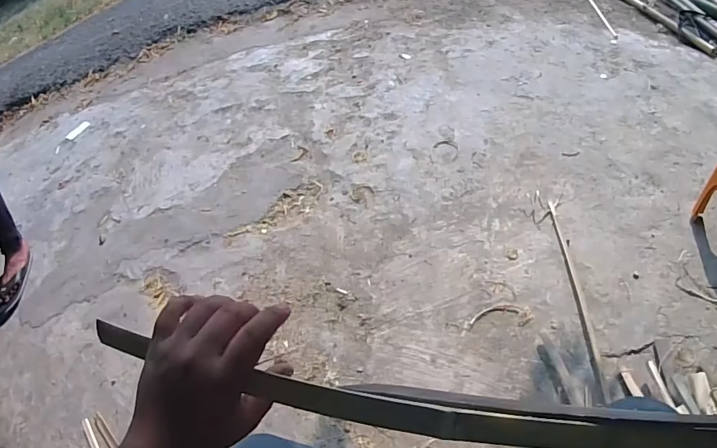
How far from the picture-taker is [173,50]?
6.820 feet

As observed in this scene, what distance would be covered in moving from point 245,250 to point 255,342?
0.888 m

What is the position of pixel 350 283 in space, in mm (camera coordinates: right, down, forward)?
(-17, 130, 1084)

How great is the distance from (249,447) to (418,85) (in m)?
1.316

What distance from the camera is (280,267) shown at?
3.707 ft

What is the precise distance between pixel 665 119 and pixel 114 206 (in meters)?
1.699

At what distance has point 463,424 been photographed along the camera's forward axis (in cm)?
30.4

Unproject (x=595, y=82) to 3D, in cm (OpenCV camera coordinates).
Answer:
(76.6, -49.7, 147.8)

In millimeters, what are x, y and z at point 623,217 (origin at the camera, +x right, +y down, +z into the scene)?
(641, -28, 1087)

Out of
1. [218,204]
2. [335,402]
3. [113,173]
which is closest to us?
[335,402]

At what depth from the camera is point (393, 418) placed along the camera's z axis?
1.037 ft

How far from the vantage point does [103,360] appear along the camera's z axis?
3.379 ft

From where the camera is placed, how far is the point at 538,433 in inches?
11.63

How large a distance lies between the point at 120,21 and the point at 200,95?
110.1cm

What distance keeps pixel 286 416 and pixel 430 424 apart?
65.0cm

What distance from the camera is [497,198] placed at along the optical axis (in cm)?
118.6

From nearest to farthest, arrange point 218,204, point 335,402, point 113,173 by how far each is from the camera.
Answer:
point 335,402, point 218,204, point 113,173

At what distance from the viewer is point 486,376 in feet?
2.908

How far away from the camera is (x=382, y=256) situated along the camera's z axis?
1129mm

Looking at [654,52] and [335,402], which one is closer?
[335,402]

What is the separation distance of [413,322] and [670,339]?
54.7 centimetres
